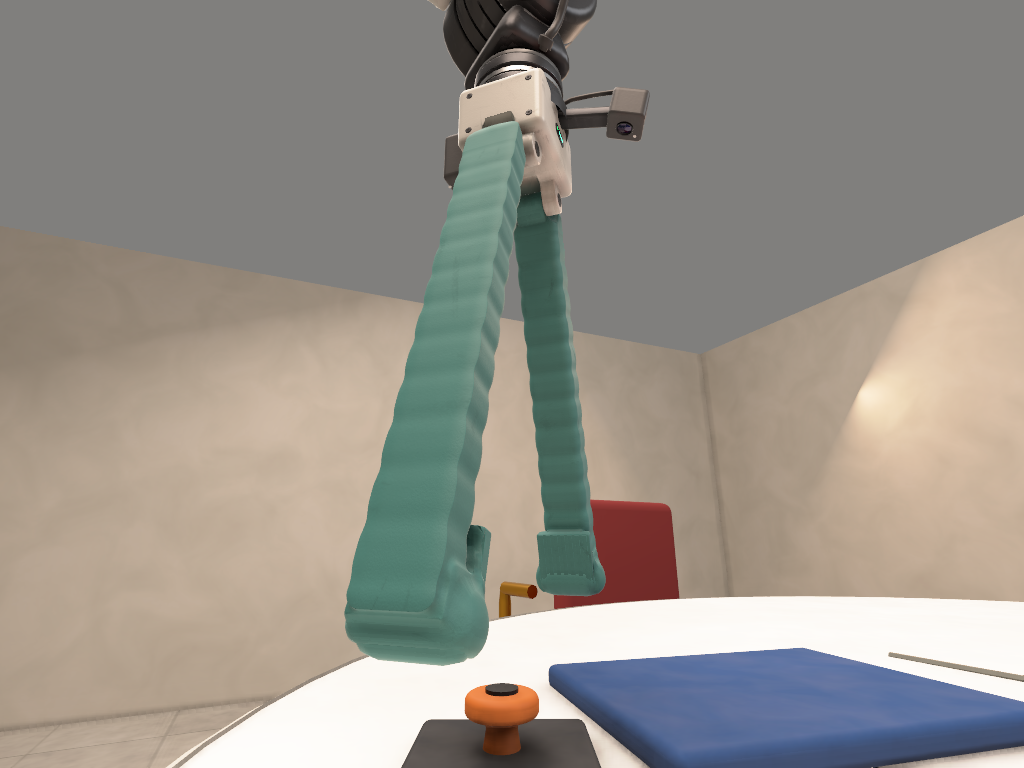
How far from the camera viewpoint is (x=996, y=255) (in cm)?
295.7

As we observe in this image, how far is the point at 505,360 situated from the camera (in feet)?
13.372

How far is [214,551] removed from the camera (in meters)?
2.929

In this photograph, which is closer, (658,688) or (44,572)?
(658,688)

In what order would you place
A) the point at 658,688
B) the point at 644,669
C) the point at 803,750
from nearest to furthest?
the point at 803,750 → the point at 658,688 → the point at 644,669

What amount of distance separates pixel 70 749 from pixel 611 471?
3.509 metres

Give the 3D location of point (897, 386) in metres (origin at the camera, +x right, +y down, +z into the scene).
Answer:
(2.556, 0.017, 3.358)

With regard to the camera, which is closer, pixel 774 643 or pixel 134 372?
pixel 774 643

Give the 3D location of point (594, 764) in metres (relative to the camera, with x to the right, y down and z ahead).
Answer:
(0.040, 0.185, 0.247)

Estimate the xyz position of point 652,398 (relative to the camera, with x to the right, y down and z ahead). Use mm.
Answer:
(1279, 132, 4611)

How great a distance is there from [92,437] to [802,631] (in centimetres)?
349.1

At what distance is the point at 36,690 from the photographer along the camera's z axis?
2479 mm

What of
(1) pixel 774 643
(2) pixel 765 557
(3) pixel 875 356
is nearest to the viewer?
(1) pixel 774 643

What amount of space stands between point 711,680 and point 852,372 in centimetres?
400.8

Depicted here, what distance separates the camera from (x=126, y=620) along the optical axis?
2687 millimetres

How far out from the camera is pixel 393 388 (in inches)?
142.89

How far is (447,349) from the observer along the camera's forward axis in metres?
0.208

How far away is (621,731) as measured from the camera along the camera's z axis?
11.59 inches

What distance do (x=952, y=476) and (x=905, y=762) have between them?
3.685m

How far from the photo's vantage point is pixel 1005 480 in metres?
2.803

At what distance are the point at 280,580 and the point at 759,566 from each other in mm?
3601

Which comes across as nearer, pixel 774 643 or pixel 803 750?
pixel 803 750

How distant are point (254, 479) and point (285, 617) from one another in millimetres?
837
